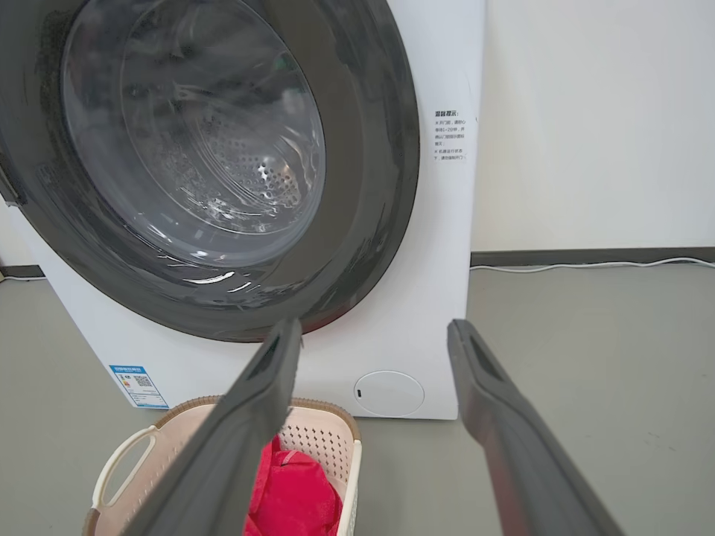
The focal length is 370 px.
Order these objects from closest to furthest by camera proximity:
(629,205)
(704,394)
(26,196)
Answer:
(26,196) < (704,394) < (629,205)

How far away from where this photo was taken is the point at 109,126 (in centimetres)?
45.8

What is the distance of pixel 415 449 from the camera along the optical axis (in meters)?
0.60

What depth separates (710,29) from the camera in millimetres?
779

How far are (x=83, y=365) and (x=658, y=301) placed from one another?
4.897 ft

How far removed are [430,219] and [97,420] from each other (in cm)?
80.3

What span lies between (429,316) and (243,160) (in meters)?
0.32

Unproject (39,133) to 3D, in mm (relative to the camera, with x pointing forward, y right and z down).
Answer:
(431, -368, -156)

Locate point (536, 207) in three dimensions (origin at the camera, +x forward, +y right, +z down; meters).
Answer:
(1.039, 0.511, -0.174)

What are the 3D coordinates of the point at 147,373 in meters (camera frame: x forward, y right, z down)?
(0.654, -0.381, 0.191)

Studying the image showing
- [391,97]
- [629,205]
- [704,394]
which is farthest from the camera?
[629,205]

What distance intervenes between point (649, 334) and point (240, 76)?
0.97m

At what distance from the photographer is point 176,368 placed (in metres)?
0.64

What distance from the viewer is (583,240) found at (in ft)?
3.53

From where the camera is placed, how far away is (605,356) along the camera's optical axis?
29.98 inches

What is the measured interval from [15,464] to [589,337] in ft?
4.04

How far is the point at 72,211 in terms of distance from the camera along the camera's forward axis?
476mm

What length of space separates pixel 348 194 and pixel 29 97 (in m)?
0.37

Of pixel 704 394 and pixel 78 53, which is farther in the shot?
pixel 704 394

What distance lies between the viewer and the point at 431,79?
14.26 inches

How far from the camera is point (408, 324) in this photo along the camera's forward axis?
0.51m

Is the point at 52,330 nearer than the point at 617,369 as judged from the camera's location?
No
